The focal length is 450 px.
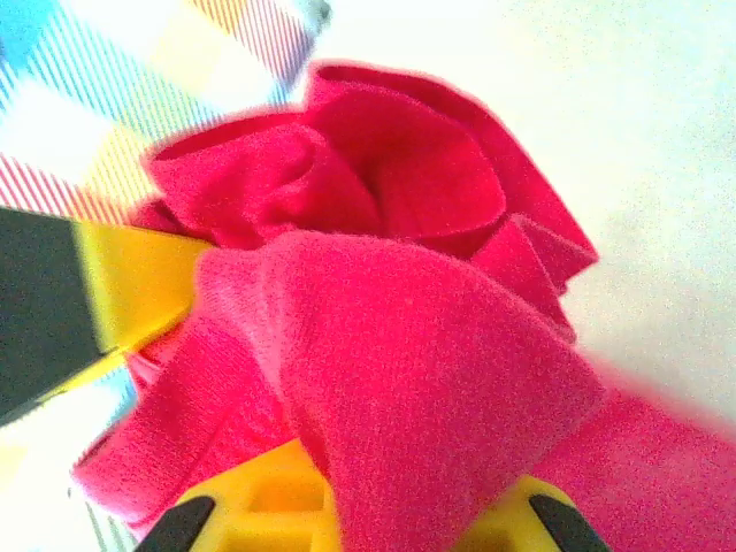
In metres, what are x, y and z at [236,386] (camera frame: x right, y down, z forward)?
(-0.031, 0.027, 0.109)

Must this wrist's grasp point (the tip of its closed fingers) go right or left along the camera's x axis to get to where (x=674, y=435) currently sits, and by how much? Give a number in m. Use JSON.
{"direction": "right", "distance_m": 0.166}

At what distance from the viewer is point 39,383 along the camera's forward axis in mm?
109

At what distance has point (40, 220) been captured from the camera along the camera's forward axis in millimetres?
109

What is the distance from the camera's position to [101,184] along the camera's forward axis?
1.838 ft

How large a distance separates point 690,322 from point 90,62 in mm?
624

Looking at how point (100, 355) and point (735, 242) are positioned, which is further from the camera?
point (735, 242)

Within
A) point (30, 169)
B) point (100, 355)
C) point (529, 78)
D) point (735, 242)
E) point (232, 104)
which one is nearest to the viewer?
point (100, 355)

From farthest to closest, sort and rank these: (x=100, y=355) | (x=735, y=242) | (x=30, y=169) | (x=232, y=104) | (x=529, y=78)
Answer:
(x=232, y=104), (x=30, y=169), (x=529, y=78), (x=735, y=242), (x=100, y=355)

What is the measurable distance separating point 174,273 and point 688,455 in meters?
0.26

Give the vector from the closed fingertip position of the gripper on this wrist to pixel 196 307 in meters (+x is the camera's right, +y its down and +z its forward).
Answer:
(-0.045, -0.027, 0.024)

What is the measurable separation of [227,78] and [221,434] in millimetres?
616

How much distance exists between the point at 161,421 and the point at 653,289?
28.1 cm

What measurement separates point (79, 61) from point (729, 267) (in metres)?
0.63

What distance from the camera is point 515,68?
1.271 ft

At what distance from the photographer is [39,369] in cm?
10.9

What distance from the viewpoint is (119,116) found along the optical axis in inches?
21.59

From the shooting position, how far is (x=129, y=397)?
0.69m

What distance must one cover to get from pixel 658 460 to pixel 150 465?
25.1cm

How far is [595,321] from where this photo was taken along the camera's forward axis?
11.38 inches

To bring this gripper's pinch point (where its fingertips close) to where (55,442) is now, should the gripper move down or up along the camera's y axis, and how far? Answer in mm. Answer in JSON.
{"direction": "down", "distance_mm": 198}

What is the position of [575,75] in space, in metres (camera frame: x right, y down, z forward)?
(0.166, -0.158, 0.350)

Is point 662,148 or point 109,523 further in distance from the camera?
point 109,523

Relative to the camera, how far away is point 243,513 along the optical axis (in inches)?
2.34

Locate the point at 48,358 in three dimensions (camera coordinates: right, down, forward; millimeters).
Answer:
(-77, 20, 109)

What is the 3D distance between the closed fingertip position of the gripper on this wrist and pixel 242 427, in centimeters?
3.5
